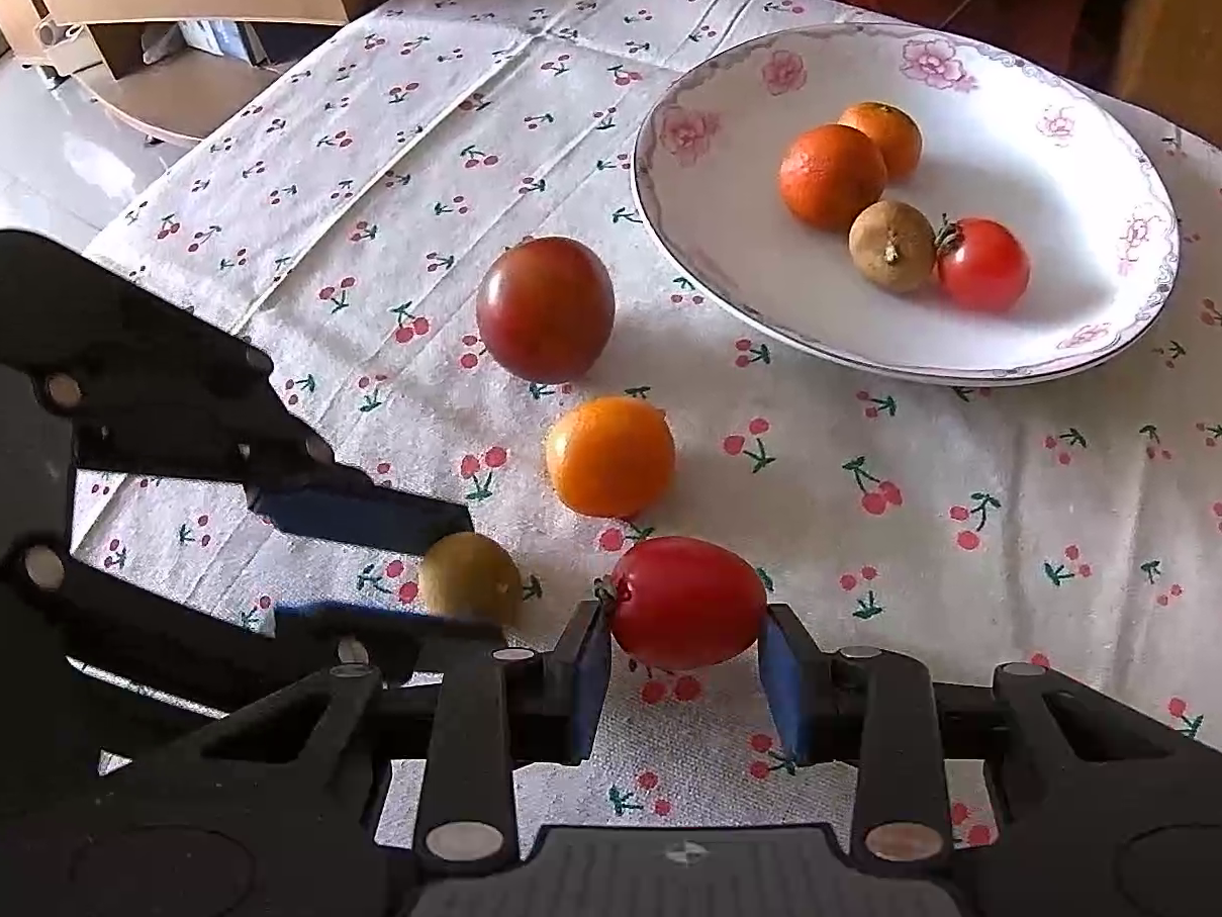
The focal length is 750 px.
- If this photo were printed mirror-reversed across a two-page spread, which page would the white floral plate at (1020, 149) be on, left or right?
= left
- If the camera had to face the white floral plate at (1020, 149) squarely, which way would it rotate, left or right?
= right
